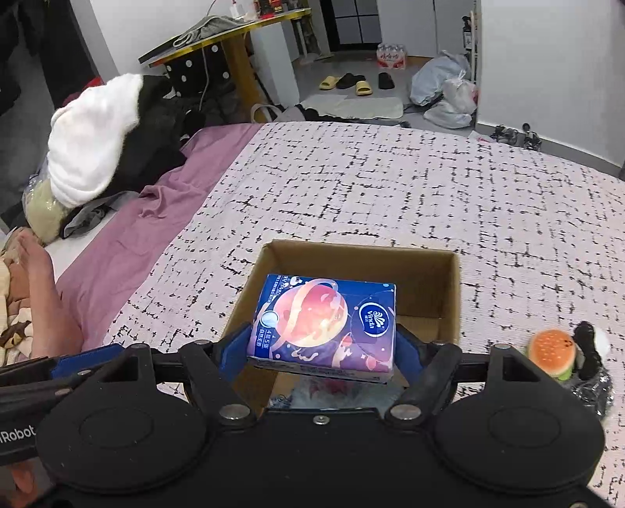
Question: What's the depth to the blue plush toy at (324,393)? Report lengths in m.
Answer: Approx. 0.181m

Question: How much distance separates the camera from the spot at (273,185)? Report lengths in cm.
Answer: Approx. 46.9cm

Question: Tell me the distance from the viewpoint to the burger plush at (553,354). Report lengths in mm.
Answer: Approx. 188mm

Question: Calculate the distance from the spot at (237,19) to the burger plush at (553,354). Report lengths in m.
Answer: Approx. 1.044m

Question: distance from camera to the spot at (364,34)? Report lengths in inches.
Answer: Approx. 93.9in

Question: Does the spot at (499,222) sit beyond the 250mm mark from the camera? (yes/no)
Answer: Yes

